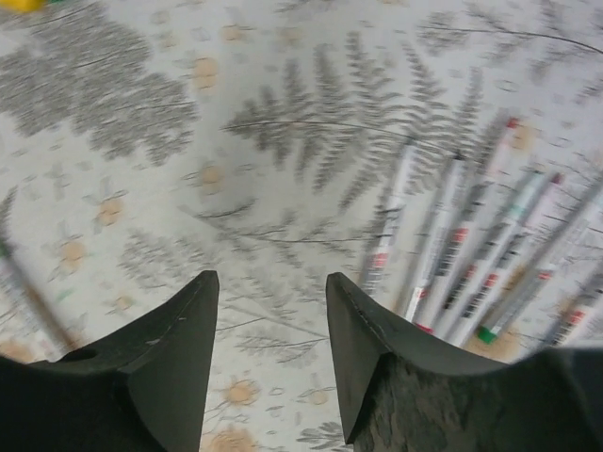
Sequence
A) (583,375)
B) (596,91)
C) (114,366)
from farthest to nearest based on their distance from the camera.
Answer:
(596,91), (114,366), (583,375)

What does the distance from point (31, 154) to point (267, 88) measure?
142 millimetres

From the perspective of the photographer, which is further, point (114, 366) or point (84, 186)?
point (84, 186)

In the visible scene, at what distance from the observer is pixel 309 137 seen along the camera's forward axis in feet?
0.768

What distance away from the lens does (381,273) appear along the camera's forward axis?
245 mm

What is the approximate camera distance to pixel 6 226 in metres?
0.228

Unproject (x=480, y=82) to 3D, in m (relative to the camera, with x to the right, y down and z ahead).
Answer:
(0.100, -0.081, 0.237)

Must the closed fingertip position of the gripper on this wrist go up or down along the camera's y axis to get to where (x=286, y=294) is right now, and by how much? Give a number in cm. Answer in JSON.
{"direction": "down", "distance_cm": 2.1}

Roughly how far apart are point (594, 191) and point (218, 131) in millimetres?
220

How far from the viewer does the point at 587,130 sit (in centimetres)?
24.3

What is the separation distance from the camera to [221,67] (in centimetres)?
22.7

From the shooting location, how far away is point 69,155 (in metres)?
0.227

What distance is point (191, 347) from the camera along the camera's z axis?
0.100 metres

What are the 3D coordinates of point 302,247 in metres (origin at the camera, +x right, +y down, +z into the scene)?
(0.000, 0.012, 0.240)

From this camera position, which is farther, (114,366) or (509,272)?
(509,272)

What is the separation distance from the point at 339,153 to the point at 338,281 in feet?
0.392

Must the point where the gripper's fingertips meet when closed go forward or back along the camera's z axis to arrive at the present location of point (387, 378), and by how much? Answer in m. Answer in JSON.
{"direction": "back", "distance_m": 0.079}

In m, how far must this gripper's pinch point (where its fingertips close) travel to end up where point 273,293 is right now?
0.096

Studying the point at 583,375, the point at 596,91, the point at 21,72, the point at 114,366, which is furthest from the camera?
the point at 596,91

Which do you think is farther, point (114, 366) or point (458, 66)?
point (458, 66)

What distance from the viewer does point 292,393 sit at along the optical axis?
0.819 feet

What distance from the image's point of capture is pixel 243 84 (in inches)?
9.00

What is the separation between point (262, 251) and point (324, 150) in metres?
0.069

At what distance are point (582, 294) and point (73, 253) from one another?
30.4 centimetres

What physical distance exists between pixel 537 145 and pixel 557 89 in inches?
1.27

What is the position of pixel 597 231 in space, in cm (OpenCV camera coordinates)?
(17.4, 0.3, 25.0)

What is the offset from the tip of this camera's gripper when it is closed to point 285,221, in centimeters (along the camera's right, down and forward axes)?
(0.1, -2.2, 9.0)
